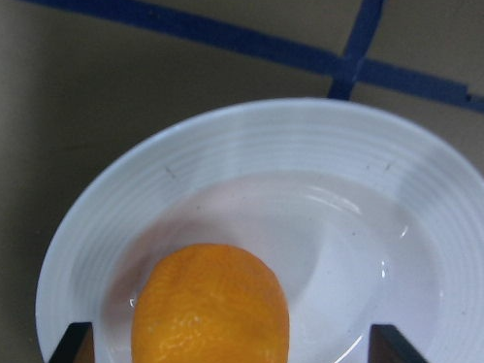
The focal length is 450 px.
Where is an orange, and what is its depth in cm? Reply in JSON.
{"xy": [210, 327], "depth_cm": 17.8}
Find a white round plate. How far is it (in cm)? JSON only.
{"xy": [368, 215], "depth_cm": 20.0}
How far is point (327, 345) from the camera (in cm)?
24.6
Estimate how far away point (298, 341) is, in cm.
24.6
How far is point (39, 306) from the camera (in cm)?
20.0
